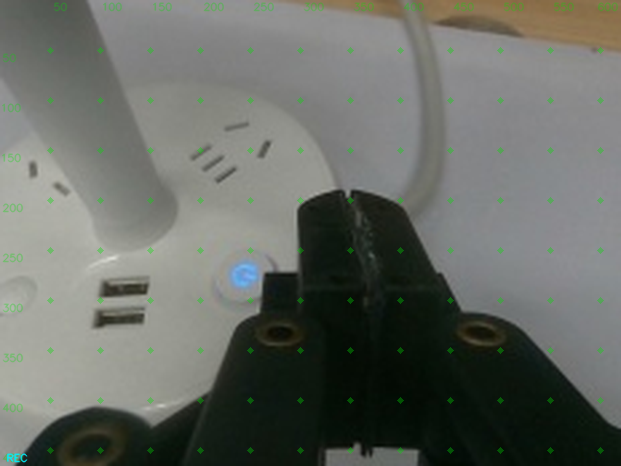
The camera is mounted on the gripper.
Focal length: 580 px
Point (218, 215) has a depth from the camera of 161 mm.
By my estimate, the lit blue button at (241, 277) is 149 mm from the camera.
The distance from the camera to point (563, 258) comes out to 181 mm.
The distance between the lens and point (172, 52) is 252 mm.
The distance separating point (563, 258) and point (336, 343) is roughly 126 mm.
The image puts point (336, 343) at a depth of 79 mm.
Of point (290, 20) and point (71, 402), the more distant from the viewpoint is point (290, 20).
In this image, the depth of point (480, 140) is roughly 210 mm.
